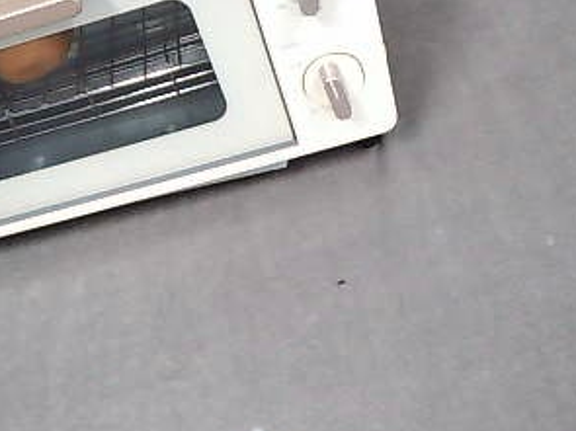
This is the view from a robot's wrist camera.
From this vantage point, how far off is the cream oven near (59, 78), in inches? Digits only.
20.2
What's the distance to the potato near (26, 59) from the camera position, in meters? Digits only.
0.502
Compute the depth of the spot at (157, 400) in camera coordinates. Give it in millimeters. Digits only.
497
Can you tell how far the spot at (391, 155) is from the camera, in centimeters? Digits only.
58.9
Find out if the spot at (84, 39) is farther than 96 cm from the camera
nope
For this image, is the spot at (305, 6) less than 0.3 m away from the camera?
nope
